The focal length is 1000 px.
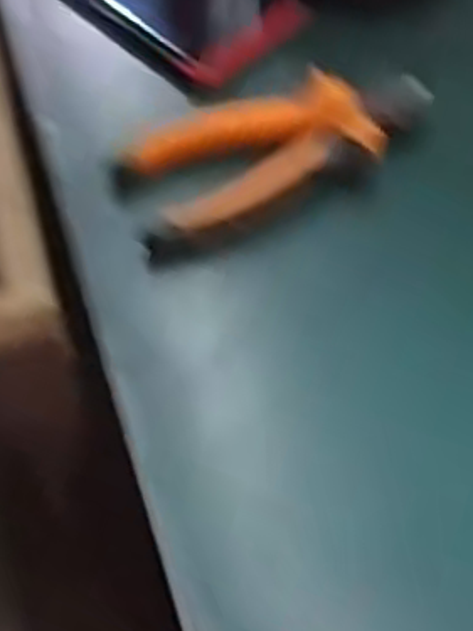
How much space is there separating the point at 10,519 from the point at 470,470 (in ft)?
1.80

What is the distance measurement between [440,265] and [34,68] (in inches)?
13.47

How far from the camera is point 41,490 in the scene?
1.08 meters

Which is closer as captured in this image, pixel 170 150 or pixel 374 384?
pixel 170 150

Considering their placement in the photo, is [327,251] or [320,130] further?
[327,251]

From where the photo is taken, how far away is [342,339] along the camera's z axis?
745 millimetres

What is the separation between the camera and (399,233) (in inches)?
28.27

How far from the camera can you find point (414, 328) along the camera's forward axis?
739 mm

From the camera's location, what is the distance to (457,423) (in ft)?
2.43

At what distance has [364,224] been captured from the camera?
718 millimetres

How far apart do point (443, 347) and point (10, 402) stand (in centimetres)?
53.1

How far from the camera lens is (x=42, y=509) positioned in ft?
3.54

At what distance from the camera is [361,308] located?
0.74m

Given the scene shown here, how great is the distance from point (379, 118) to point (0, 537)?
0.78 m

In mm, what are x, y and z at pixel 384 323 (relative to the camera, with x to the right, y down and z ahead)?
(110, 6, 739)

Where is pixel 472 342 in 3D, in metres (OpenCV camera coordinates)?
(0.174, 0.020, 0.732)

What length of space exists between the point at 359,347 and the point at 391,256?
72 mm

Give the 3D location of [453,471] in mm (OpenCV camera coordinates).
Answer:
(163, 117, 745)

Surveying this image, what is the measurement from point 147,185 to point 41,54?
101 millimetres

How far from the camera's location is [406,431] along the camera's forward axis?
0.75m
